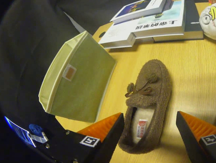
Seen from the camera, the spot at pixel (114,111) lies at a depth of 32.4 cm.
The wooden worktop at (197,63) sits 19.3 cm from the camera.
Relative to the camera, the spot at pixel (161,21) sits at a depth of 24.1 cm.
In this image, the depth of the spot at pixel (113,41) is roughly 35.9 cm.
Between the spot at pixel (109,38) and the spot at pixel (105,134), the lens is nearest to the spot at pixel (105,134).
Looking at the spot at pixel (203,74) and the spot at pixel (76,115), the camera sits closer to the spot at pixel (203,74).
